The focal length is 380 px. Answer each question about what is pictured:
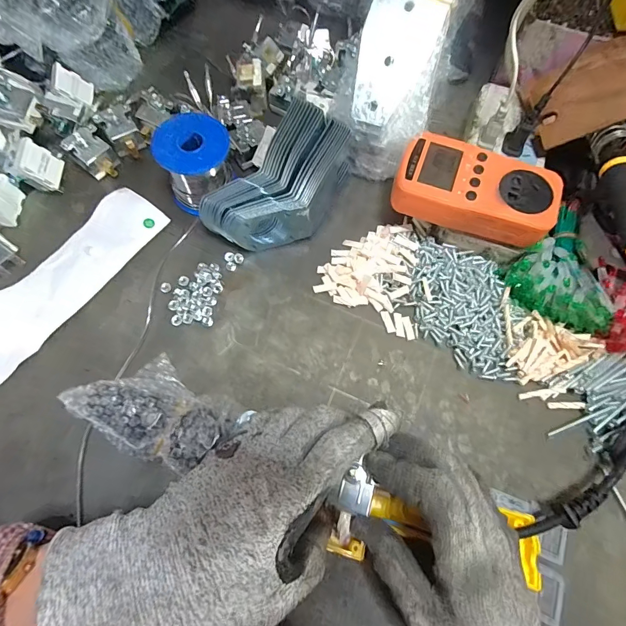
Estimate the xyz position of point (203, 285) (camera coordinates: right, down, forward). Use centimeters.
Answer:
(-9.6, -2.4, 32.9)

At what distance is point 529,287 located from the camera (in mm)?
309

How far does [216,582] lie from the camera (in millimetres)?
178

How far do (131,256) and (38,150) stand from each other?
4.88 inches

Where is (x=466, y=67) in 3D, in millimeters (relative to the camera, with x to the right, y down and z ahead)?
(176, -282, 432)

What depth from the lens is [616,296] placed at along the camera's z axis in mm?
314

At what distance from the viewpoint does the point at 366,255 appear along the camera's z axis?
338mm

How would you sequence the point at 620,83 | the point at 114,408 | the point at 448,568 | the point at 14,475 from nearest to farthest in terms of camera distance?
the point at 448,568, the point at 114,408, the point at 14,475, the point at 620,83

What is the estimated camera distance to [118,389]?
25.4 centimetres

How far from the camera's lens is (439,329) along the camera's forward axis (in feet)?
1.065

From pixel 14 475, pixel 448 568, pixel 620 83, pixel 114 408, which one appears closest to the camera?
pixel 448 568

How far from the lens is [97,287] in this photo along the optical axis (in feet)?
1.060

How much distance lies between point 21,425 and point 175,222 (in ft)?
0.675

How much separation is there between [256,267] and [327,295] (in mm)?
70

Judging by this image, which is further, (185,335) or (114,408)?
(185,335)

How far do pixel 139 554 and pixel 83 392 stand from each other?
11.7 centimetres

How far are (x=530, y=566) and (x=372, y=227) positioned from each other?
0.947 ft

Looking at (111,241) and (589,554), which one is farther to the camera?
(111,241)

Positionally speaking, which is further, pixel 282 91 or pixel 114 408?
pixel 282 91

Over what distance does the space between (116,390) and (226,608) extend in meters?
0.147

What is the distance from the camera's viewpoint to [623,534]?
0.902 ft

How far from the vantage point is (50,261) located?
1.086 feet

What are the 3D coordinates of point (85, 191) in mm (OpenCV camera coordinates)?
(-218, -116, 360)
